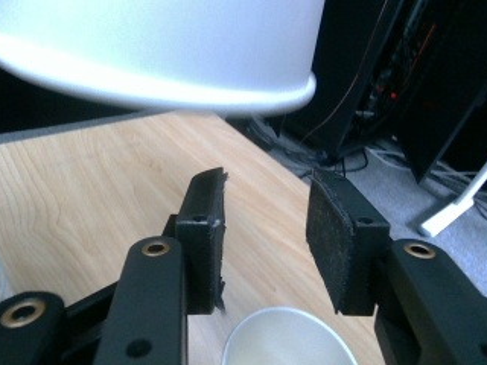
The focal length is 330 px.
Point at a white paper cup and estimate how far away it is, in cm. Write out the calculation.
Pixel: (282, 336)
Opposite edges: (230, 336), (337, 336)
Size in the image = 337 - 230 = 107 px
True size ≈ 7.2 cm
Depth = focal length · true size / size in the image = 330 · 7.2 / 107 = 22.2 cm
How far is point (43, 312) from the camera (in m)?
0.054
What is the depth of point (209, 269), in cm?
7.6
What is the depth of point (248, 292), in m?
0.365
